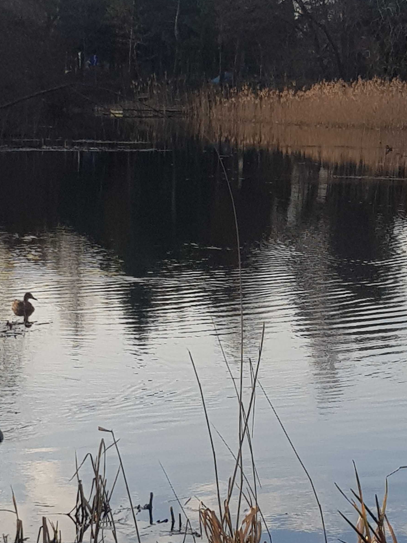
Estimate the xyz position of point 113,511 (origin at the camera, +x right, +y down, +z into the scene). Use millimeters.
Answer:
(-335, 894, 4124)

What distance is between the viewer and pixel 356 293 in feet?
28.6

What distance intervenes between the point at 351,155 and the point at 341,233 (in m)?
10.3

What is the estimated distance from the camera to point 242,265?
33.3 feet

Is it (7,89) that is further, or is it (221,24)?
(221,24)

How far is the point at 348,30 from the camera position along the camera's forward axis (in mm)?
46445

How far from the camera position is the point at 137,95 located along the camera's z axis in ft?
140

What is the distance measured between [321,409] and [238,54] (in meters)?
46.5

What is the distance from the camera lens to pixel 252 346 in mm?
6911

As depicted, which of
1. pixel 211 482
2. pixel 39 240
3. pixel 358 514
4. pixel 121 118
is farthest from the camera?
pixel 121 118

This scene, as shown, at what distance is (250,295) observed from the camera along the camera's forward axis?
28.2 feet

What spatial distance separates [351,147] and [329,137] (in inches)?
102

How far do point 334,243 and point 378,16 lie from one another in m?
36.6

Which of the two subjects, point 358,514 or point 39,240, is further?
point 39,240

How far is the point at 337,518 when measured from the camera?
4143 mm

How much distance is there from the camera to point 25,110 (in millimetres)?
27560

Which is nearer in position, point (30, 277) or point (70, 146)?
point (30, 277)

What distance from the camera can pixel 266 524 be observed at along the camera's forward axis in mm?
3994

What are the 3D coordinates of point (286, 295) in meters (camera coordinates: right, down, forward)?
(0.64, 0.19, 8.55)

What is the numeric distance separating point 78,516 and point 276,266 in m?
6.13

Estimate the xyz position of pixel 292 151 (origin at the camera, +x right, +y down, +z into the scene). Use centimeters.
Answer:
(187, -251, 2328)

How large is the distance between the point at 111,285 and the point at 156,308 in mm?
1019

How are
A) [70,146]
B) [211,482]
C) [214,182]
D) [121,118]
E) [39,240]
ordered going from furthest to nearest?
[121,118] → [70,146] → [214,182] → [39,240] → [211,482]
